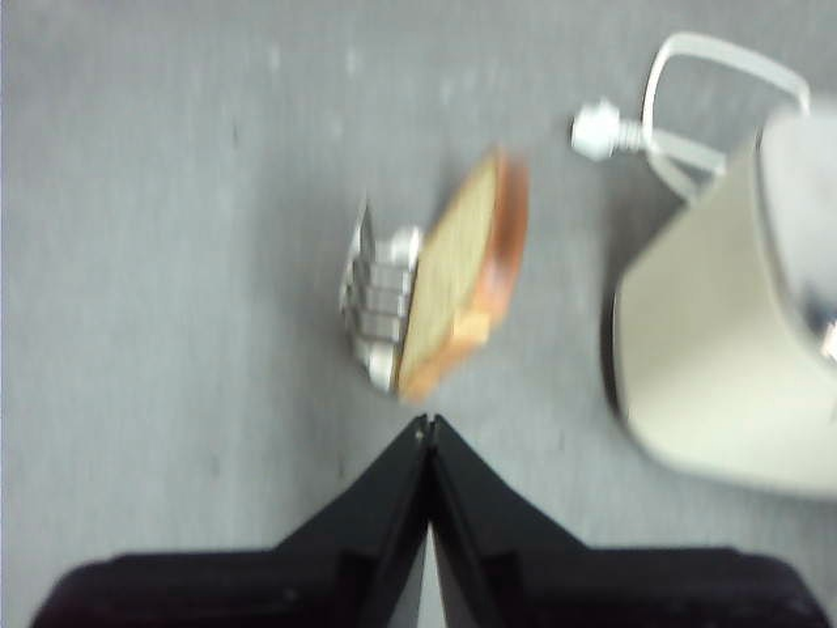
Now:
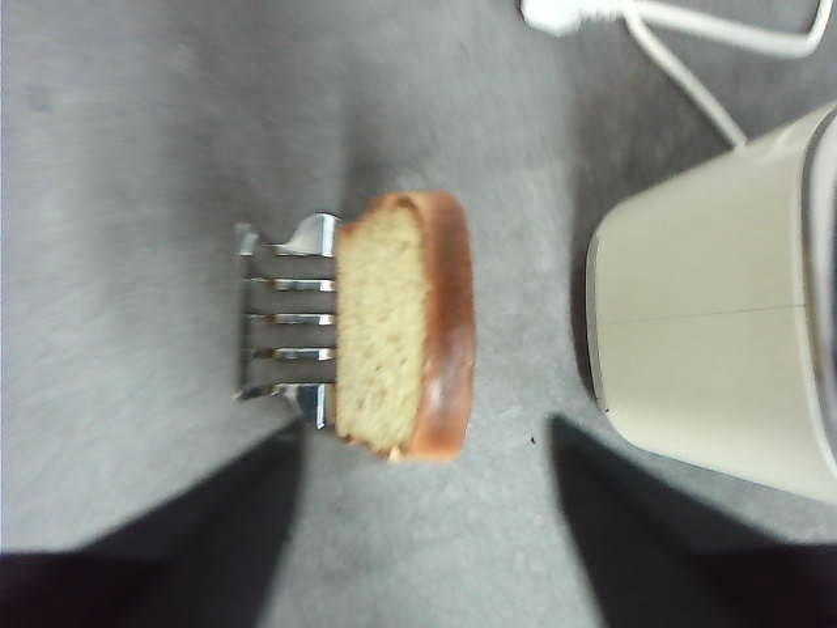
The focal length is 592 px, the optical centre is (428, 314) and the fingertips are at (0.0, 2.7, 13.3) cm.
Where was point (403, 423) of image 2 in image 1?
[465, 287]
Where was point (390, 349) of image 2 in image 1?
[459, 260]
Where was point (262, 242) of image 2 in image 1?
[368, 235]
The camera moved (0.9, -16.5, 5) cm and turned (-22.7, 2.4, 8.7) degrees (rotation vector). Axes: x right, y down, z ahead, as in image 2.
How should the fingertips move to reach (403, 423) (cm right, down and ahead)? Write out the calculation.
Same point in image 1: (465, 287)
Lens distortion: small
Without the rotation = (465, 287) rotated by (22.7, -2.4, -8.7) degrees = (418, 31)
Parallax in y = 31 − 423 = -392 px
Pixels from centre = 31 − 314 = -283 px
Depth = (focal length × move down − pixels from centre × move ahead) ÷ parallax = (592 × (-16.5) − (-283) × 5) ÷ (-392) = (-9768 − (-1415)) ÷ (-392) = -8353 ÷ (-392) = 21.3 cm
Right of the camera = (x − centre x) × depth ÷ focal length = (403 − 428) × 21.3 ÷ 592 = -0.9 cm
Down from the camera = (y − centre y) × depth ÷ focal length = (423 − 314) × 21.3 ÷ 592 = 3.9 cm
Offset = (right, down, depth) − fingertips = (-0.9, 3.9, 21.3) − (0.0, 2.7, 13.3) = (-0.9, 1.2, 8.0) cm
Between the fingers? no
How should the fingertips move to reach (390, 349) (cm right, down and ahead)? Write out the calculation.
Same point in image 1: (459, 260)
Lens distortion: small
Without the rotation = (459, 260) rotated by (22.7, -2.4, -8.7) degrees = (407, -1)
Parallax in y = -1 − 349 = -350 px
Pixels from centre = -1 − 314 = -315 px
Depth = (focal length × move down − pixels from centre × move ahead) ÷ parallax = (592 × (-16.5) − (-315) × 5) ÷ (-350) = (-9768 − (-1575)) ÷ (-350) = -8193 ÷ (-350) = 23.4 cm
Right of the camera = (x − centre x) × depth ÷ focal length = (390 − 428) × 23.4 ÷ 592 = -1.5 cm
Down from the camera = (y − centre y) × depth ÷ focal length = (349 − 314) × 23.4 ÷ 592 = 1.4 cm
Offset = (right, down, depth) − fingertips = (-1.5, 1.4, 23.4) − (0.0, 2.7, 13.3) = (-1.5, -1.3, 10.1) cm
Between the fingers? no
